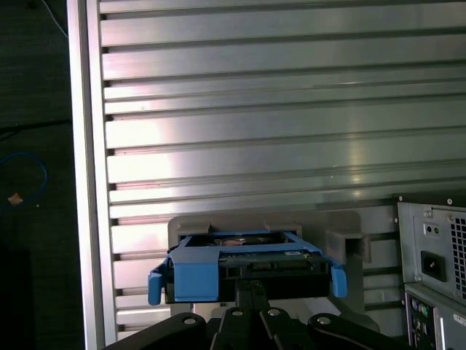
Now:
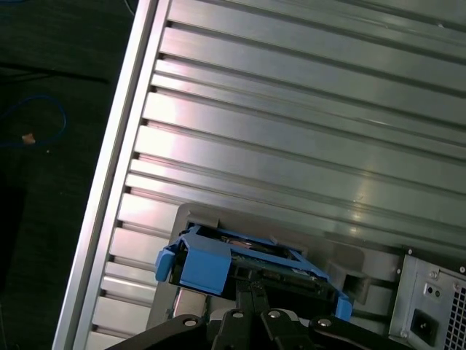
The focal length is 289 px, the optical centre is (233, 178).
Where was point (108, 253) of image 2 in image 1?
[114, 288]
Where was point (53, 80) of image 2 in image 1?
[21, 135]
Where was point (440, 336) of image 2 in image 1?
[450, 270]
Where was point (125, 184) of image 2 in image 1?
[110, 217]
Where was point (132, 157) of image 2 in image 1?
[109, 190]
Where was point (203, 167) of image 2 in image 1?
[180, 178]
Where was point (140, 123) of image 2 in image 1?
[107, 154]
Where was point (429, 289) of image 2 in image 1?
[428, 228]
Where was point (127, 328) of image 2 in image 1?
out of view
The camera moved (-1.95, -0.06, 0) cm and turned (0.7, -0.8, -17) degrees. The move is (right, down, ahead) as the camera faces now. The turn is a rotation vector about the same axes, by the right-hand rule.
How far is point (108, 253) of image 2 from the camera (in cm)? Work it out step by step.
Same point in image 1: (114, 288)
Lens distortion: small
Without the rotation = (114, 288) rotated by (-0.7, 0.8, 17) degrees = (91, 252)
Shift in x = 91 - 108 = -17 px
Pixels from centre = 91 - 233 = -142 px
Depth = (focal length * move right - pixels from centre * move ahead) / shift = (289 * (-1.95) - (-142) * 0) / (-17) = (-563.55 - 0) / (-17) = -563.55 / (-17) = 33.1 cm
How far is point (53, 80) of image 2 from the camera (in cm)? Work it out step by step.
Same point in image 1: (21, 135)
Lens distortion: small
Without the rotation = (21, 135) rotated by (-0.7, 0.8, 17) degrees = (49, 80)
Shift in x = 49 - 53 = -4 px, too small to triangulate
Depth ≈ 114.1 cm
